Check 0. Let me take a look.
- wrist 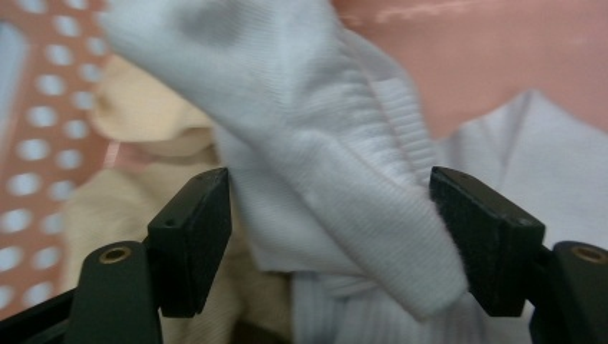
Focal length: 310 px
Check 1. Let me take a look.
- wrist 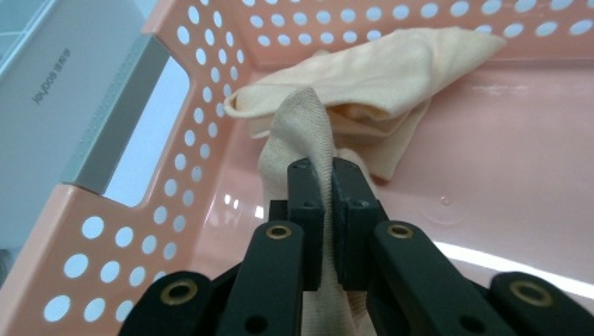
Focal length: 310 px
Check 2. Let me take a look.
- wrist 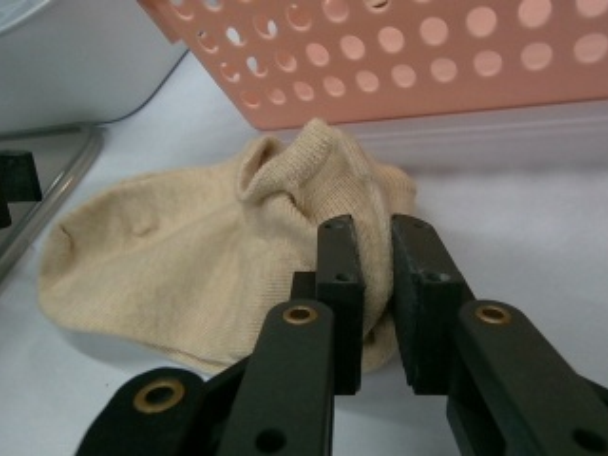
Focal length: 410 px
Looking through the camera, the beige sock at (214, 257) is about 6.2 inches away.
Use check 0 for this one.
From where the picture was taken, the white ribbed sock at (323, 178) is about 3.2 inches away.
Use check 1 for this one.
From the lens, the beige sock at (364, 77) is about 6.6 inches away.
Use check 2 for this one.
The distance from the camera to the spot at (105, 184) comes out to 10.1 inches.
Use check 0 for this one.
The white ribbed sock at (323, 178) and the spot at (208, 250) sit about 1.3 inches from each other.
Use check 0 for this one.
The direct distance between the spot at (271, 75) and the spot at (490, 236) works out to 2.6 inches.
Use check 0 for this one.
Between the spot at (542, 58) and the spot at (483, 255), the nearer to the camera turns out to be the spot at (483, 255).
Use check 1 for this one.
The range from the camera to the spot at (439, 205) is 6.2 inches.
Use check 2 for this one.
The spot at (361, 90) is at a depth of 6.5 inches.
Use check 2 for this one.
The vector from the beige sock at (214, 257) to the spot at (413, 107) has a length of 3.8 inches.
